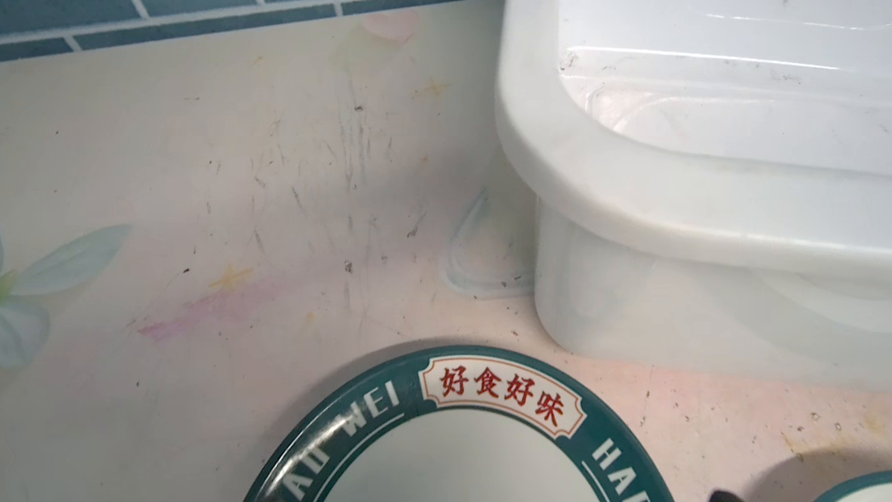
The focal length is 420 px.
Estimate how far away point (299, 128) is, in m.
0.306
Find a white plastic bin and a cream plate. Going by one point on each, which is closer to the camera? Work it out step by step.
White plastic bin: at (805, 78), depth: about 34.1 cm
Cream plate: at (465, 485), depth: about 18.4 cm
Depths: 18.4 < 34.1
Closer: cream plate
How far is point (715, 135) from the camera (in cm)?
30.9
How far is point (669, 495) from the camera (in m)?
0.172
